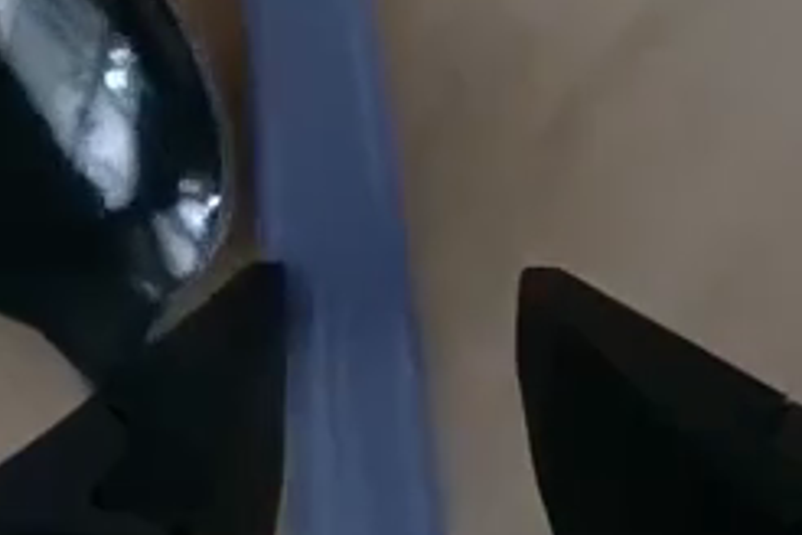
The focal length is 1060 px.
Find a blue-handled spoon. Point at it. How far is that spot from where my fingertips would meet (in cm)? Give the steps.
Where the fingertips would meet: pixel (418, 322), depth ≈ 11.0 cm
Blue-handled spoon: pixel (321, 291), depth ≈ 11.0 cm
Forward = object depth - fingertip depth = 11.0 - 11.0 = 0.0 cm
Right of the fingertips ≈ -1.0 cm
Down from the fingertips ≈ -0.3 cm
Distance = √(forward² + right² + down²) = √(0.0² + (-1.0)² + (-0.3)²) = 1.0 cm
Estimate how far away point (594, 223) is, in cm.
12.4
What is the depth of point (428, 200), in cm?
12.0
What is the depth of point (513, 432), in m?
0.128
